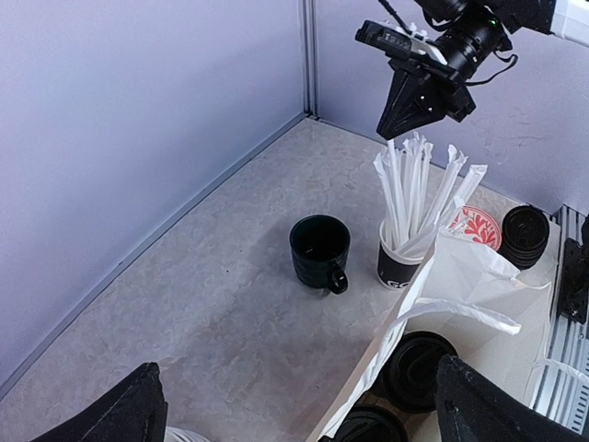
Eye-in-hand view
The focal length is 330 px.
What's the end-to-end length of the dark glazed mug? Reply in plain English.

The span of the dark glazed mug along its longest direction is 11.5 cm.

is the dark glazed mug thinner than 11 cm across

Yes.

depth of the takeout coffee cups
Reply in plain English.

The distance between the lens and the takeout coffee cups is 29.2 cm.

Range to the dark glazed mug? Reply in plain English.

Relative to the camera, the dark glazed mug sits at a depth of 54.3 cm.

